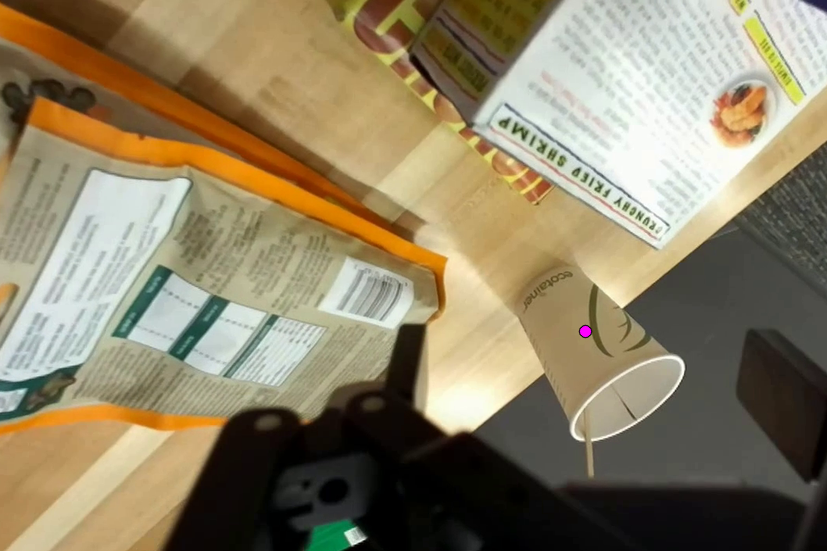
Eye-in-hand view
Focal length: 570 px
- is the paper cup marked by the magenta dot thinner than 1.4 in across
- No
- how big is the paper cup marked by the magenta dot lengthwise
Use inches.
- ~5 in
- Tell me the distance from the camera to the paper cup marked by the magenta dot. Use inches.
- ~15 in
